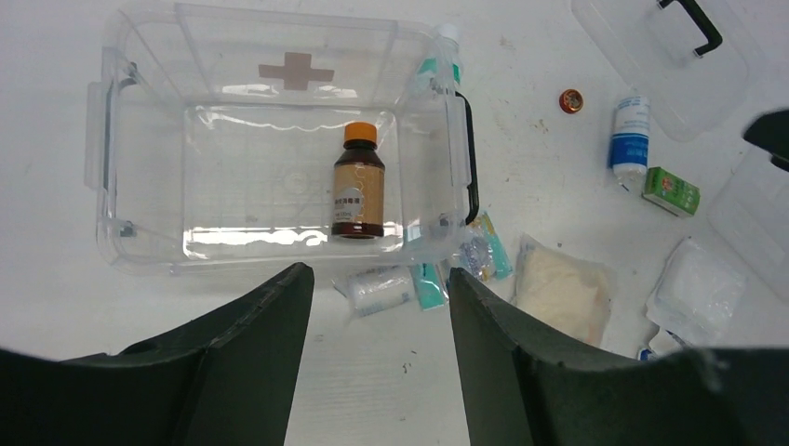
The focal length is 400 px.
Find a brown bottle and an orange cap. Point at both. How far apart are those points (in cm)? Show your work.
Brown bottle: at (360, 167), depth ≈ 33.4 cm
Orange cap: at (360, 130), depth ≈ 34.9 cm
Gap in the image plane ≈ 3.5 cm
Depth gap = 34.9 − 33.4 = 1.5 cm
Straight-line distance = √(gap in the image plane² + depth gap²) = √(3.5² + 1.5²) = 3.8 cm
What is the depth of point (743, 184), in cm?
47.7
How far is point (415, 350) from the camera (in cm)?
37.0
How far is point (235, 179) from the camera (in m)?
0.355
